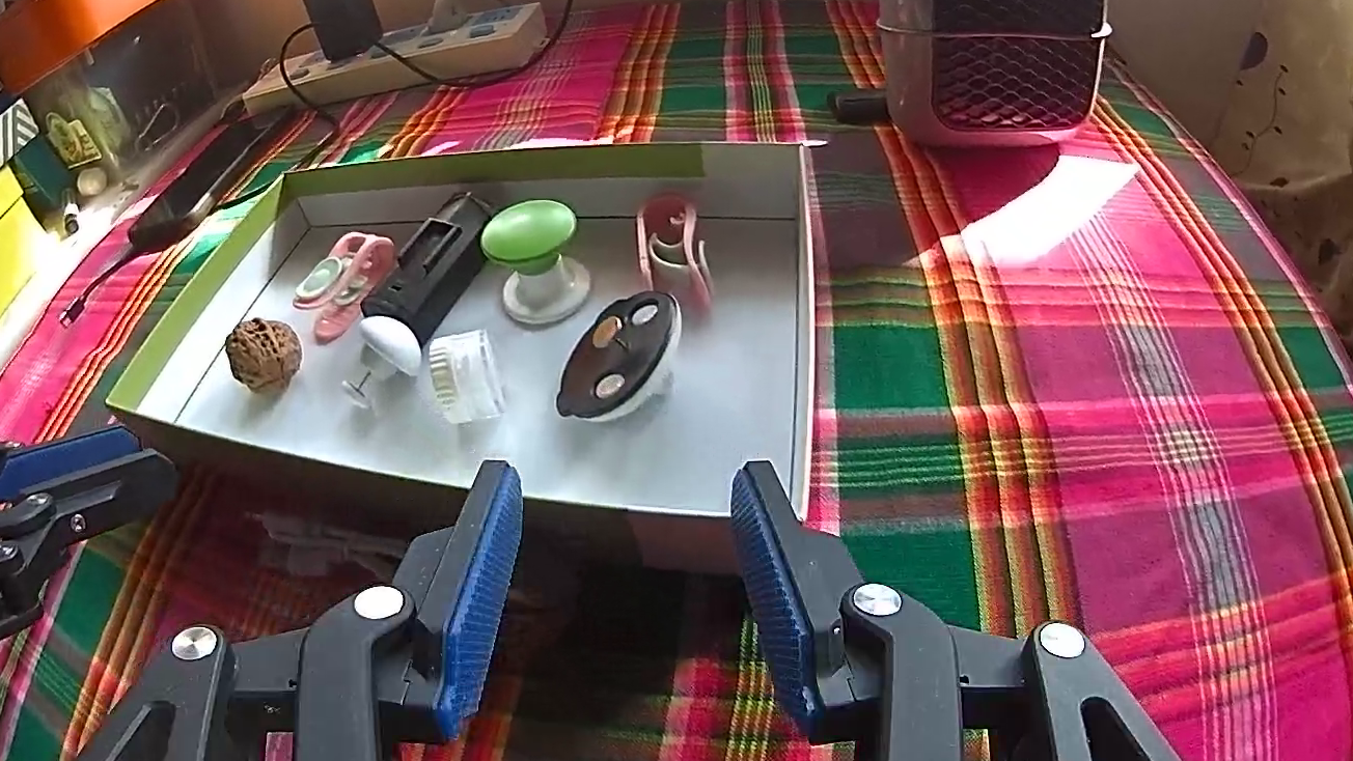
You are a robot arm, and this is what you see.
Should the green-capped knob go down or up in the frame in order to reach the walnut?
Answer:
down
camera frame: the location of the pink clip at (673,266) relative to the walnut at (264,350), as left/right, up/down, forward/back distances? In m, please. Use signs: + is right and down and forward.
Answer:
[+0.146, -0.029, +0.011]
To put the walnut where the green-capped knob is, should it go right or left in the photo?
Answer:
right
Is the 0.04 meters finger gap wide enough to fit the pink clip? True or false?
Answer:
true
